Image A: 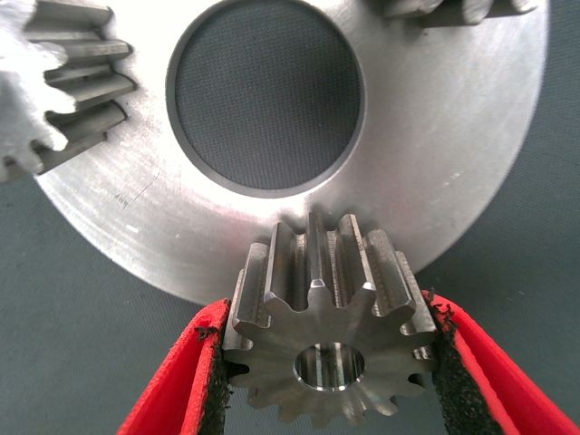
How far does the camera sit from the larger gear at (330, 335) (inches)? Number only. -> 2.9
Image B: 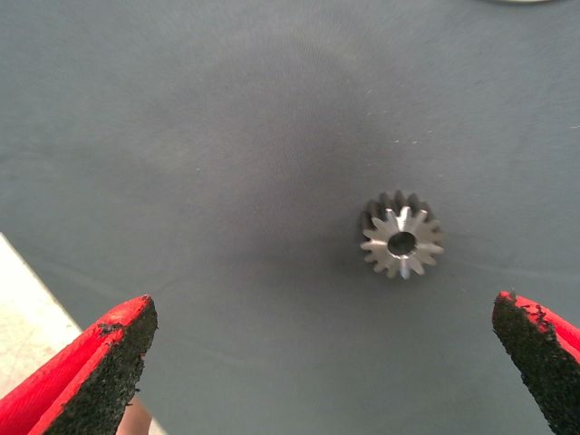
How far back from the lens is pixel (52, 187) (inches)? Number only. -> 8.2
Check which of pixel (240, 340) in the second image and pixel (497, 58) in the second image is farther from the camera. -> pixel (240, 340) in the second image
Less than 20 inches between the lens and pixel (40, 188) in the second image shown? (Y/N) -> Y.
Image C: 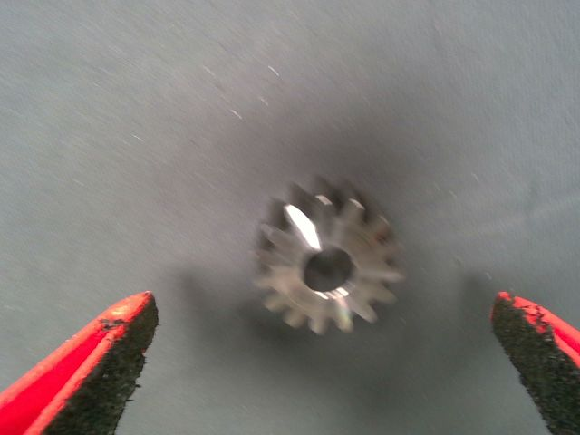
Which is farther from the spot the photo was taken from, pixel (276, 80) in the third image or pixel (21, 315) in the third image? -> pixel (21, 315) in the third image
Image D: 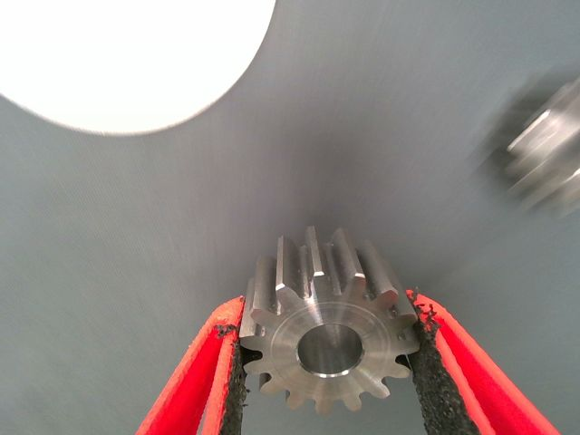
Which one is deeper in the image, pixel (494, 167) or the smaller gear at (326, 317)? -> pixel (494, 167)
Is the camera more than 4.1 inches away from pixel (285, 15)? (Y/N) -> Y.
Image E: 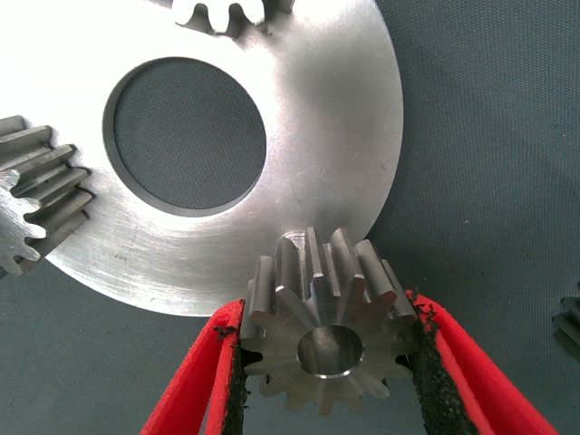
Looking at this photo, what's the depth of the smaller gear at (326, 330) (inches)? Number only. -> 3.3
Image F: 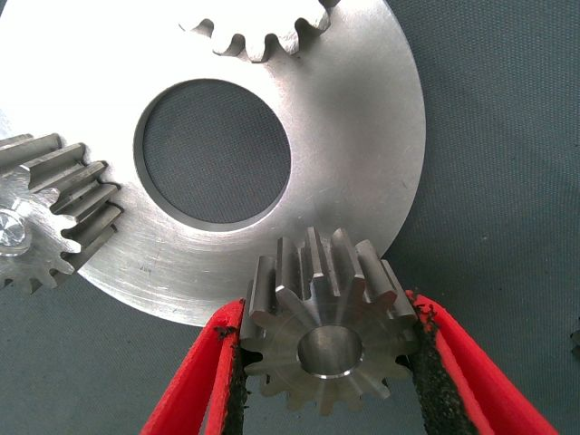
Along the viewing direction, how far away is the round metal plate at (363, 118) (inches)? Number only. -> 4.4
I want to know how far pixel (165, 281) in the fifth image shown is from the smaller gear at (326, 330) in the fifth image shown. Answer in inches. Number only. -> 2.9
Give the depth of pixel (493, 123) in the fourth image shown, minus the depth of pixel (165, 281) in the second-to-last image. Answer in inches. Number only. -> 0.9
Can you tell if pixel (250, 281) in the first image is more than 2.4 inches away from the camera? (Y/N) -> Y.
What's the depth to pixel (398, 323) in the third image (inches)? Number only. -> 5.1
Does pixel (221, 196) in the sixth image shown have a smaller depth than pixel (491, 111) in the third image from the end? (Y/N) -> Y.
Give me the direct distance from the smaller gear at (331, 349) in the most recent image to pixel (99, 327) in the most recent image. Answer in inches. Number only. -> 4.5
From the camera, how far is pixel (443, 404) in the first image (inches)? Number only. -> 3.1
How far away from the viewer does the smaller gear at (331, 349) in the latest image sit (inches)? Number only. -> 3.2
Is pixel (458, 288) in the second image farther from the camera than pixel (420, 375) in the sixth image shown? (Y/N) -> Y.
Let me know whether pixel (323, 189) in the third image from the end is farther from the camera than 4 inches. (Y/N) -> Y.
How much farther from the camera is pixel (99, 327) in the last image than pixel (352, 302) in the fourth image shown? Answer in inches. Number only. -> 2.8
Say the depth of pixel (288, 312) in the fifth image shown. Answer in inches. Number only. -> 3.0
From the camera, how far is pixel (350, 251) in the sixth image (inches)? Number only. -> 3.3
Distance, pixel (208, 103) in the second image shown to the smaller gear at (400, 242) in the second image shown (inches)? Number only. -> 4.9
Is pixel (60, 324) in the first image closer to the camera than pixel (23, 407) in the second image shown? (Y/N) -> N.
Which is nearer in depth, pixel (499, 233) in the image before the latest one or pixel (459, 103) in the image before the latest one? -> pixel (459, 103) in the image before the latest one
